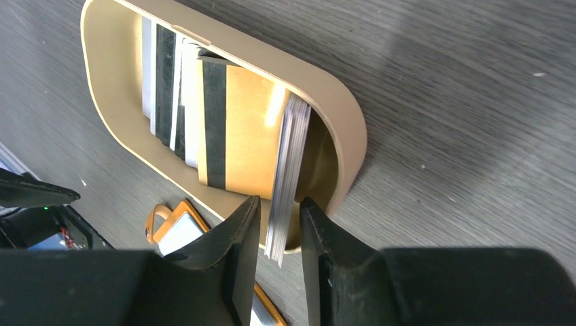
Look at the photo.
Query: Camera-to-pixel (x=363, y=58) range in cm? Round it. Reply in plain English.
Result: Maybe 14 centimeters.
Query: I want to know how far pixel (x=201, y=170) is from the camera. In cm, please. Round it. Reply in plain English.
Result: 19 centimeters.
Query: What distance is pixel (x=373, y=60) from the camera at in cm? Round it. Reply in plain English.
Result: Looks like 14 centimeters.
